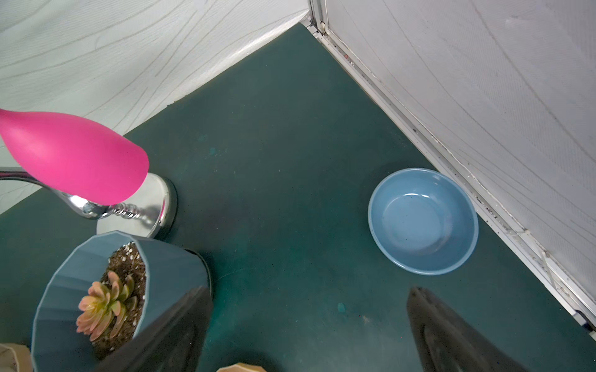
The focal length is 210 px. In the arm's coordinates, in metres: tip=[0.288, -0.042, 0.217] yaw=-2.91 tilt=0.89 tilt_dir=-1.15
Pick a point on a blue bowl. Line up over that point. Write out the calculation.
Blue bowl: at (423, 221)
Spot straight below the gripper: (338, 287)
Error right in the picture: about 0.119 m
Error up in the picture: about 0.079 m
Picture right, in the arm's axes = (cos(yaw), sin(yaw)) = (cos(-2.91), sin(-2.91)) = (-0.973, -0.230)
Picture up, in the arm's axes = (-sin(yaw), cos(yaw)) = (0.230, -0.973)
Move = error right * picture right + error up * picture up = 0.119 * (-0.973, -0.230) + 0.079 * (0.230, -0.973) = (-0.098, -0.104) m
Target = tip + move = (0.288, -0.042) + (-0.098, -0.104) = (0.190, -0.146) m
Length of the move = sqrt((-0.098)^2 + (-0.104)^2) = 0.143 m
Lined up before moving (within 0.02 m)? 0.143 >= 0.02, so no
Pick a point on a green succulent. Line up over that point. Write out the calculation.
Green succulent: at (106, 304)
Spot straight below the gripper: (338, 287)
Error right in the picture: about -0.245 m
Error up in the picture: about -0.016 m
Picture right, in the arm's axes = (cos(yaw), sin(yaw)) = (cos(-2.91), sin(-2.91)) = (-0.973, -0.230)
Picture up, in the arm's axes = (-sin(yaw), cos(yaw)) = (0.230, -0.973)
Move = error right * picture right + error up * picture up = -0.245 * (-0.973, -0.230) + (-0.016) * (0.230, -0.973) = (0.235, 0.072) m
Target = tip + move = (0.288, -0.042) + (0.235, 0.072) = (0.523, 0.030) m
Length of the move = sqrt(0.235^2 + 0.072^2) = 0.246 m
Lined up before moving (within 0.02 m)? 0.246 >= 0.02, so no
